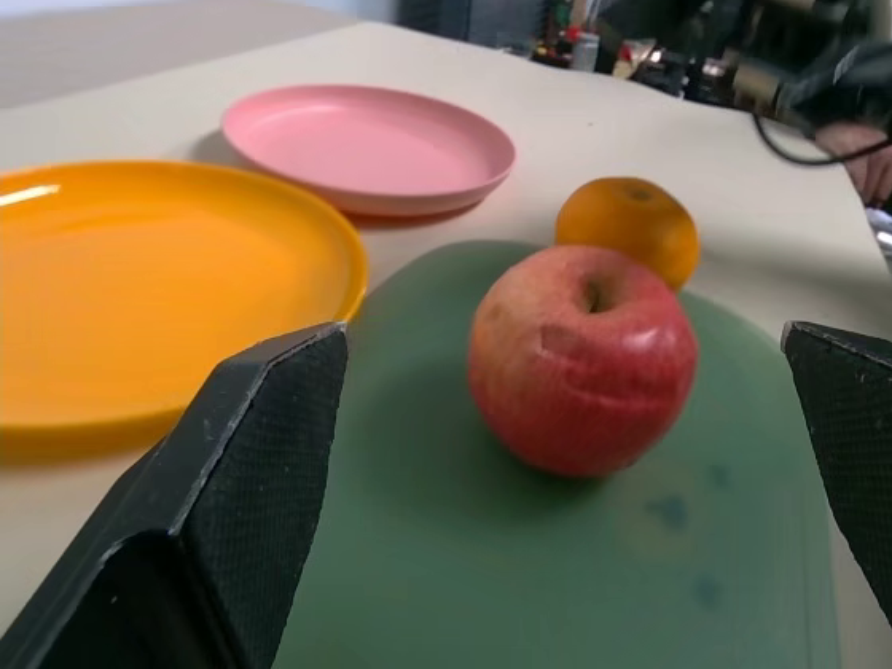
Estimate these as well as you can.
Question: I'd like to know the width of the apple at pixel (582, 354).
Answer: Roughly 0.078 meters

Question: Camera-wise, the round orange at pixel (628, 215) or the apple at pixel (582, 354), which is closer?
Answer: The apple

